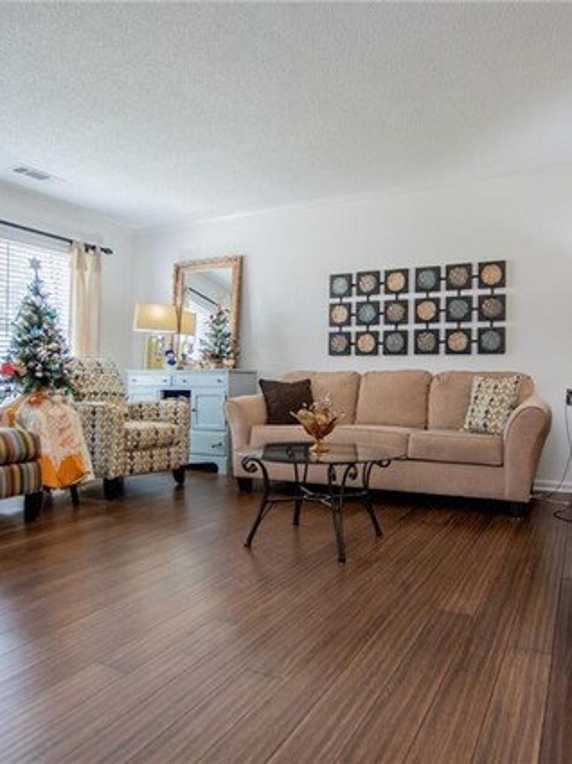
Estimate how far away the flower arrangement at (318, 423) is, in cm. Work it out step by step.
Opposite edges: (302, 405), (327, 451)
Physical size ≈ 27.6 cm
Size in pixels = √((327 - 302)² + (451 - 405)²) = 52 px
Focal length ≈ 550 px
Depth = focal length × physical size / size in pixels = 550 × 27.6 / 52 = 291.9 cm
